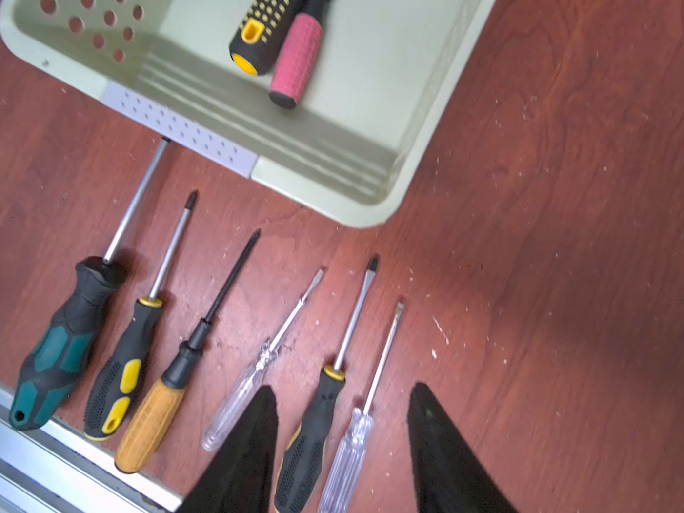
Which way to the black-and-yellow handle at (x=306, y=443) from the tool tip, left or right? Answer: My answer: left.
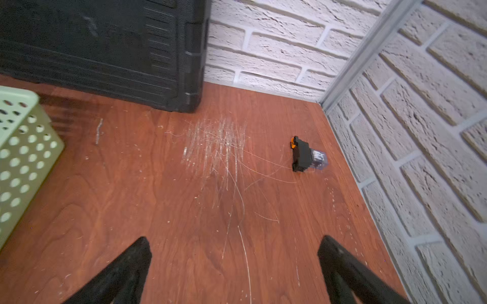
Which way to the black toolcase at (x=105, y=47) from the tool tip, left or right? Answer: My answer: left.
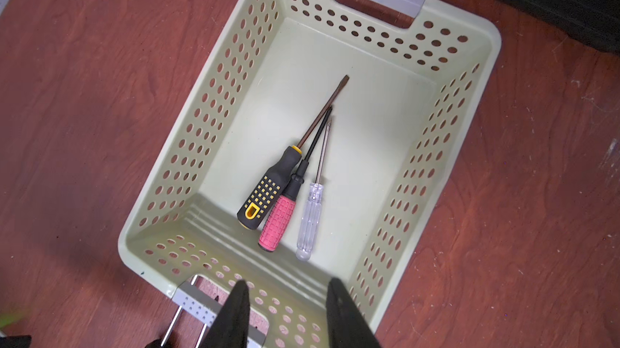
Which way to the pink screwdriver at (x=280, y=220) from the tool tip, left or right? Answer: My answer: left.
